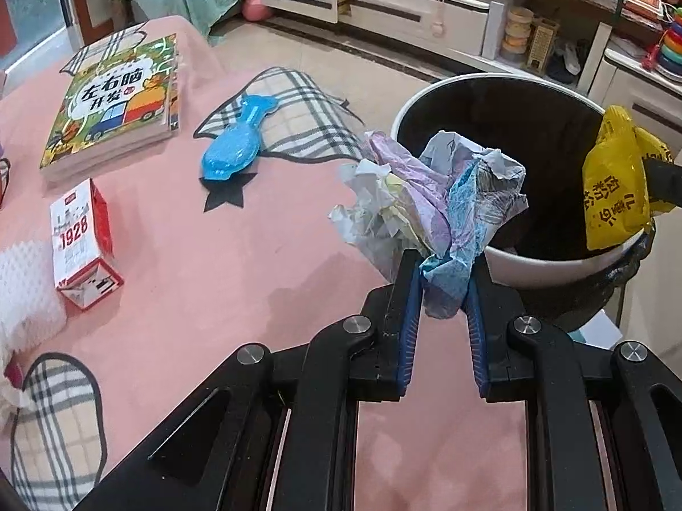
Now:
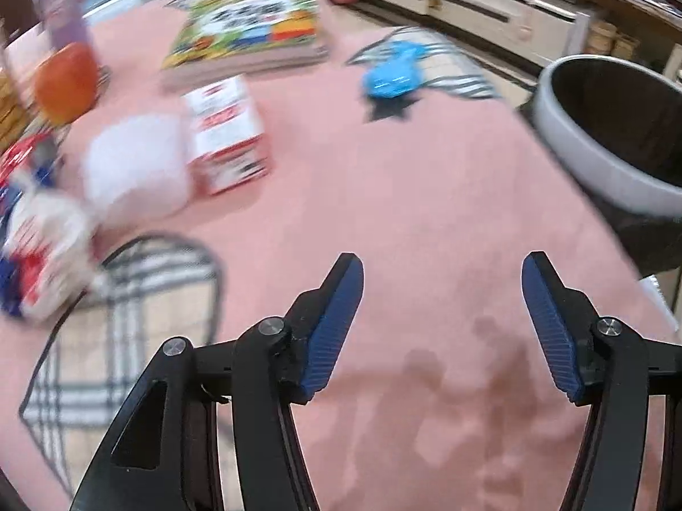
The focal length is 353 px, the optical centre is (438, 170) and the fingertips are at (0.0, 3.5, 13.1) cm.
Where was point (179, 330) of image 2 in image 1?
[84, 440]
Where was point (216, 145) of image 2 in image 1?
[71, 268]
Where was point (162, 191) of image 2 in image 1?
[45, 313]
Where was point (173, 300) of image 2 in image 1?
[75, 414]
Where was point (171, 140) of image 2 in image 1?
[38, 267]
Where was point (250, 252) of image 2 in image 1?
[114, 370]
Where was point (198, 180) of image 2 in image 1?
[68, 300]
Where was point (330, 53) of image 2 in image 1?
[180, 125]
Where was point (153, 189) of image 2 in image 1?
[39, 313]
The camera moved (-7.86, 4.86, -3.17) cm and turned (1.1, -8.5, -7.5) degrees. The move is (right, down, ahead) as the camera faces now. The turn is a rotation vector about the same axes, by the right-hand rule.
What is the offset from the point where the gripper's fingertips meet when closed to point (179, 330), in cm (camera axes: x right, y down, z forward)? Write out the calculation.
Match in image 1: (84, 440)
Lens distortion: too large to triangulate
Estimated depth ≈ 12.5 cm
Right of the camera ≈ -12.7 cm
Down from the camera ≈ 7.8 cm
From the fingertips = (right, down, depth) − fingertips = (-12.7, 7.8, 12.5) − (0.0, 3.5, 13.1) = (-12.7, 4.3, -0.6) cm
Is that point where the fingertips would close? no
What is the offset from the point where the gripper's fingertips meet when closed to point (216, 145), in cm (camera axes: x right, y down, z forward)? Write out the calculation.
Match in image 1: (71, 268)
Lens distortion: too large to triangulate
Estimated depth ≈ 17.9 cm
Right of the camera ≈ -13.1 cm
Down from the camera ≈ -1.5 cm
From the fingertips = (right, down, depth) − fingertips = (-13.1, -1.5, 17.9) − (0.0, 3.5, 13.1) = (-13.1, -5.0, 4.8) cm
Is that point where the fingertips would close? no
